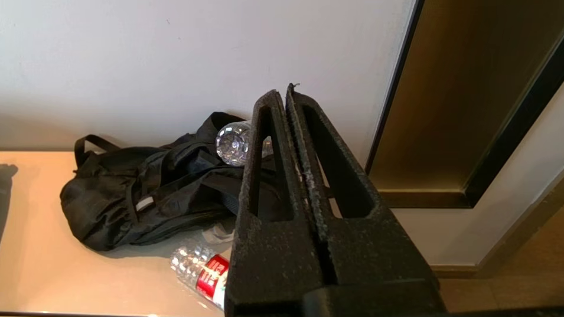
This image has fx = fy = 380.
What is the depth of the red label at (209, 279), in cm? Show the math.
True size: about 7.0 cm
Endpoints: (202, 294), (220, 256)
Size in pixels = sqrt((220 - 202)^2 + (294 - 256)^2) = 42 px
Distance from the camera = focal length * true size / size in pixels = 380 * 7.0 / 42 = 63.3 cm
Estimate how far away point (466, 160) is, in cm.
102.8
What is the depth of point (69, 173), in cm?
86.0
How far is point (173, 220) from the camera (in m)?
0.659
